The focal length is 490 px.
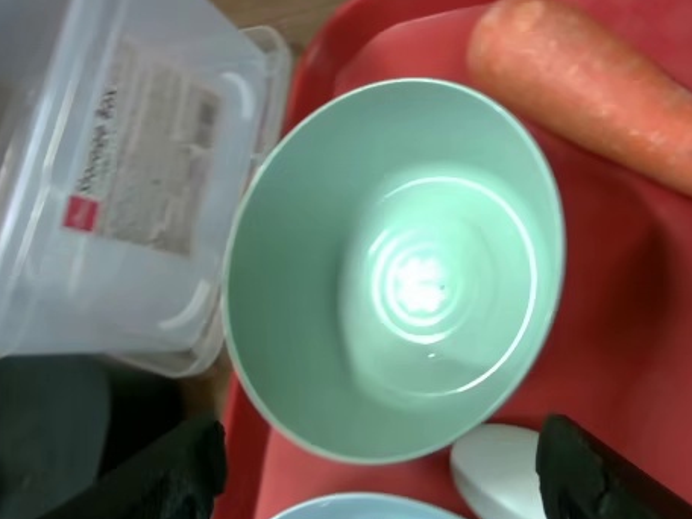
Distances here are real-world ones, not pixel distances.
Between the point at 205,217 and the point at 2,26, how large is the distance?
21.4 cm

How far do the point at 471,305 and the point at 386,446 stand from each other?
0.06 meters

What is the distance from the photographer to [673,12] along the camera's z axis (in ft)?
0.52

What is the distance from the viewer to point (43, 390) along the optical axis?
326 mm

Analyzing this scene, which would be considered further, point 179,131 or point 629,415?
point 179,131

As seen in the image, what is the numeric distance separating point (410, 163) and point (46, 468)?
0.28 m

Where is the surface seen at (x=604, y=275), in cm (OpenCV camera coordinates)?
(8.4, 0.5, 15.4)

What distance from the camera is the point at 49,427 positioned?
1.024 feet

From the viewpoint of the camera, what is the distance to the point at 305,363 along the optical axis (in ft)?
0.60

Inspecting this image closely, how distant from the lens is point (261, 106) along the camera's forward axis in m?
0.26

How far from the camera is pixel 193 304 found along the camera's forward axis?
23.7cm

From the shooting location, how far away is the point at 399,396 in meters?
0.18

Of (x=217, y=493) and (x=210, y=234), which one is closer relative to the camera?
(x=217, y=493)

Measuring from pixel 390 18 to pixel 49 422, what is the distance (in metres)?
0.30

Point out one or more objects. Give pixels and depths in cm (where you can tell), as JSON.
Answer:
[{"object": "clear tub", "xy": [52, 166]}, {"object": "empty pale green bowl", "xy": [399, 272], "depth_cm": 19.3}, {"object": "red tray", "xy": [627, 333], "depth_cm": 14.7}, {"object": "white spoon", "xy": [506, 468], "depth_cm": 14.9}, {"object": "carrot", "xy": [657, 122], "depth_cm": 13.2}]

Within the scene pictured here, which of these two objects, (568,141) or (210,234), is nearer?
(568,141)

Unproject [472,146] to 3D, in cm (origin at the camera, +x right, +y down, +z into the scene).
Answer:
(4.3, -3.8, 16.2)

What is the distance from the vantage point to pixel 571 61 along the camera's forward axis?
14.2 cm
